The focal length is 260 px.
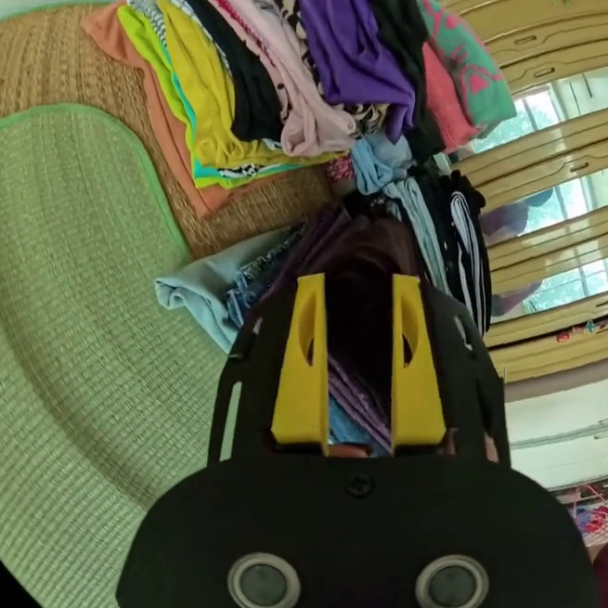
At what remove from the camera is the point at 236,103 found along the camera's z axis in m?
0.250

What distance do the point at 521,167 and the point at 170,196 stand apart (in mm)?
1437

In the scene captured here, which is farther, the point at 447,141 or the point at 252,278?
the point at 447,141

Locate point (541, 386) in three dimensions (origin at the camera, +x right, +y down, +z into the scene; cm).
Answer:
(170.5, 65.7, 134.2)

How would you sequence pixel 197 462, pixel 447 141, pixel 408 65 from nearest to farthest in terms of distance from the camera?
pixel 408 65, pixel 197 462, pixel 447 141

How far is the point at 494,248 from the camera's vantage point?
114.4cm

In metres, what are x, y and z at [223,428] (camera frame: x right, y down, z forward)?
(-0.025, 0.037, 0.073)

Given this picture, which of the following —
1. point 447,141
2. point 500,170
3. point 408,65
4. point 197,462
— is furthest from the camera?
point 500,170

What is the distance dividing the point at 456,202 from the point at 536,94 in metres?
1.025

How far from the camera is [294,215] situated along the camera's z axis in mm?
588

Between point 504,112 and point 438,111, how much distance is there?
0.180 m

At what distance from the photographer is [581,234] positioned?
816 millimetres

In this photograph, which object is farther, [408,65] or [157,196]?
[157,196]

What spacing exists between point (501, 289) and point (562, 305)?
436 mm

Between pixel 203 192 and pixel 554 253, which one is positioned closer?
pixel 203 192

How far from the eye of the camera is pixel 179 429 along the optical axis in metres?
0.311

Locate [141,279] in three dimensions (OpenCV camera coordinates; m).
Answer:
(-0.223, -0.029, 0.326)

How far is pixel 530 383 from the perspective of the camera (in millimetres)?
1421

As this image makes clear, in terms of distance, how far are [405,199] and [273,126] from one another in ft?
1.534

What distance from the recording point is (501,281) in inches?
46.90

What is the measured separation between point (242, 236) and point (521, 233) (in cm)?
142.8

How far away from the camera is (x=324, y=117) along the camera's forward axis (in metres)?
0.248

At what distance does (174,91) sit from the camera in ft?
0.949
